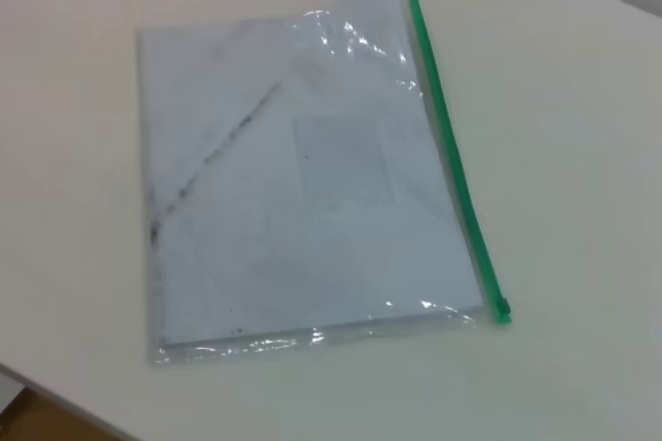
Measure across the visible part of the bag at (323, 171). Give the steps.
Real span: about 21.9 cm
Endpoints: (145, 197), (439, 155)
Span in the image = sqrt((439 - 145)^2 + (197 - 155)^2) = 297 px
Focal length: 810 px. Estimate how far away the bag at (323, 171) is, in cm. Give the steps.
Distance from the camera = focal length * real span / span in the image = 810 * 21.9 / 297 = 59.7 cm
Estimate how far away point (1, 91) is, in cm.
62.1
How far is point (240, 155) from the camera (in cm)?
60.6
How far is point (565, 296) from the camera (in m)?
0.566
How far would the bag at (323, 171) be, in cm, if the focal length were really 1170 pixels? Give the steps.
Distance from the camera = focal length * real span / span in the image = 1170 * 21.9 / 297 = 86.3 cm
